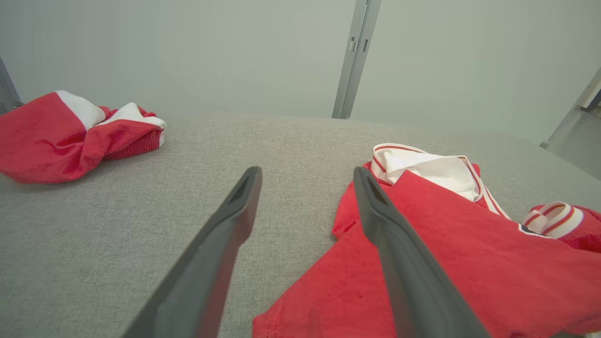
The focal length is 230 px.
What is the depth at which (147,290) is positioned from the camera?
16.1 centimetres

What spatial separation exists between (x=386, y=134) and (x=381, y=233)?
0.365m

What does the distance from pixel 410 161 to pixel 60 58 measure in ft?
2.591

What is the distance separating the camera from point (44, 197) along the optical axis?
20.7 centimetres

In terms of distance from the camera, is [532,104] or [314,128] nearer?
[314,128]

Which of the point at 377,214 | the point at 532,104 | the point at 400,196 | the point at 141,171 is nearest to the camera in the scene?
the point at 377,214

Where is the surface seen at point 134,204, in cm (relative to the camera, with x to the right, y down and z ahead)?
(-15.7, 4.1, 21.6)

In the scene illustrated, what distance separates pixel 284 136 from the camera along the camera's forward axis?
0.358m

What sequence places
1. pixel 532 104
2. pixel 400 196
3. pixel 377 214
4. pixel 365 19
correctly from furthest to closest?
pixel 532 104 > pixel 365 19 > pixel 400 196 > pixel 377 214

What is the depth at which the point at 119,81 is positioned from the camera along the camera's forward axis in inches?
22.99

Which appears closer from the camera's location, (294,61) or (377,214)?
(377,214)

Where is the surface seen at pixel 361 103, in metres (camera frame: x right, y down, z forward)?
(0.211, -0.201, 0.781)

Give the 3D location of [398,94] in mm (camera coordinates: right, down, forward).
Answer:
(337, -233, 780)

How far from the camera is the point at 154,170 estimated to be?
0.256 metres

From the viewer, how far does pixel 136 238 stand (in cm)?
19.0

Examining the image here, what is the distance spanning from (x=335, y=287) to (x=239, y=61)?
61.3 cm

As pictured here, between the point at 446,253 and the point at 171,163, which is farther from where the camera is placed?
the point at 171,163

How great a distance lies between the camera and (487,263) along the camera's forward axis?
156 millimetres

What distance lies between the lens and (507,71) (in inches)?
31.31

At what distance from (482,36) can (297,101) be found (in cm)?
61.6

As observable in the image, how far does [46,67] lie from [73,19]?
15.4 cm

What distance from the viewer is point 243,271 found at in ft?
0.598

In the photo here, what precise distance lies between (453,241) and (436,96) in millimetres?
802
